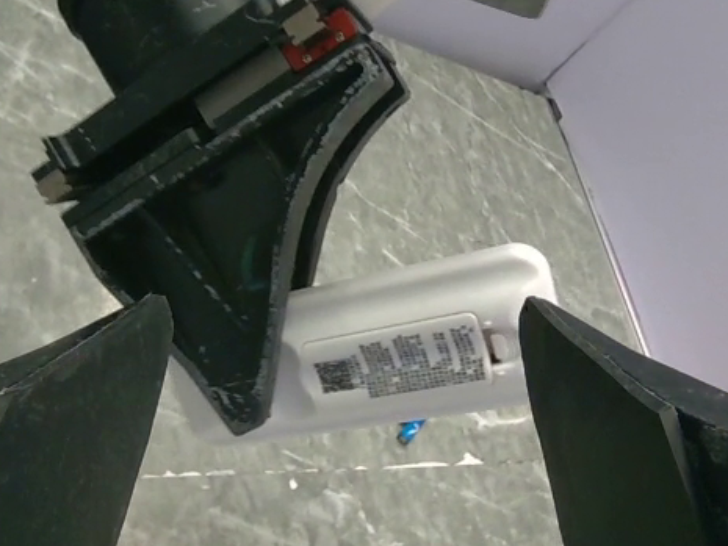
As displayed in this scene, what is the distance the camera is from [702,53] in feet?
2.344

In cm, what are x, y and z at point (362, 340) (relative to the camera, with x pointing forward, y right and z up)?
(18.7, 0.0, -2.0)

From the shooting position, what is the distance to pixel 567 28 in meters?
0.835

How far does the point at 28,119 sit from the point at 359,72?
386 millimetres

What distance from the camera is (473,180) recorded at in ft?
2.291

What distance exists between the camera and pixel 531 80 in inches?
36.12

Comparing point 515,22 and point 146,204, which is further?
point 515,22

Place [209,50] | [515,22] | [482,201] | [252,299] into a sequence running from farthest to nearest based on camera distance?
[515,22] > [482,201] > [252,299] > [209,50]

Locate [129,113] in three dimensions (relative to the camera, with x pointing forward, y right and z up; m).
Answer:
(0.161, -0.062, 0.042)

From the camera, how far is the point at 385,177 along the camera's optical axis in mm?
621

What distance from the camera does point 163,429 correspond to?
39.8cm

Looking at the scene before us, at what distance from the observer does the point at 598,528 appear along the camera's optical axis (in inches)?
4.02

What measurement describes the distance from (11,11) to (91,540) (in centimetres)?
50.6

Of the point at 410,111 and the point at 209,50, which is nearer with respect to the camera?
the point at 209,50

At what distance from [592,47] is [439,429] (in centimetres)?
62.0

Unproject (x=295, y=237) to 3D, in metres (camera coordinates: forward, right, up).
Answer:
(0.179, -0.020, 0.011)

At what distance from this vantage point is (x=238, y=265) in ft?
0.600

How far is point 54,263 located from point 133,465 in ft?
1.063

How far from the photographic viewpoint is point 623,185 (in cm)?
79.7

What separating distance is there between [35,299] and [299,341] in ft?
0.905

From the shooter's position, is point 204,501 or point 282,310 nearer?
point 282,310

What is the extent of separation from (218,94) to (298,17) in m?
0.032

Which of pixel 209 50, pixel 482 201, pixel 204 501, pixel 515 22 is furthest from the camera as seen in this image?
pixel 515 22
